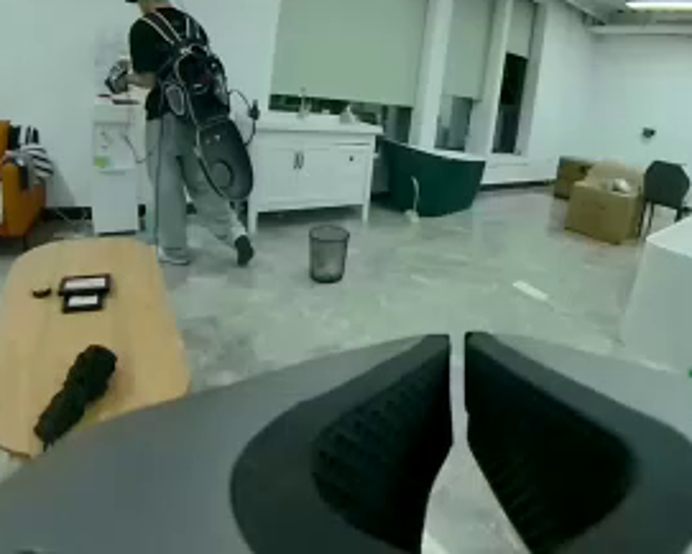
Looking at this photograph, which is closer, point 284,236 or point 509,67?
point 284,236

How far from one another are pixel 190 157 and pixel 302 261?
2.828 feet

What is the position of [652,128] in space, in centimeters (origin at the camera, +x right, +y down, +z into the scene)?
(403.5, -178.4, 378.5)

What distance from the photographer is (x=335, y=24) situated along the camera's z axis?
2.769 metres

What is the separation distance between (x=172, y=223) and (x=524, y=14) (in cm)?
443.7

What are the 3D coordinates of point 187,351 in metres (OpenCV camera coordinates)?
(-0.629, 0.308, 1.620)

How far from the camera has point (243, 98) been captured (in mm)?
2640

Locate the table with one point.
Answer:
(136, 328)

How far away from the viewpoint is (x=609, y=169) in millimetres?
3010

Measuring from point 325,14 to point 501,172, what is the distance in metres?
2.734

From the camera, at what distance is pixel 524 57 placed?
3893 mm

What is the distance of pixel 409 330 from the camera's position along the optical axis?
71.12 inches

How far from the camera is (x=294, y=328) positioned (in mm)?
1813

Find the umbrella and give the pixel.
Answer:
[75,394]

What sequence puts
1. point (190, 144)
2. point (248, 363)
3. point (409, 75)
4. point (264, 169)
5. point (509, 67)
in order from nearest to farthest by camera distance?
point (248, 363), point (190, 144), point (264, 169), point (409, 75), point (509, 67)

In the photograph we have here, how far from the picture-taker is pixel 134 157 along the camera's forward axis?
2.304m

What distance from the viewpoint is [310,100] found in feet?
9.881

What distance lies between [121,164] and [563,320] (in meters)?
2.692

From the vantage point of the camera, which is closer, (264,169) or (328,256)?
(328,256)
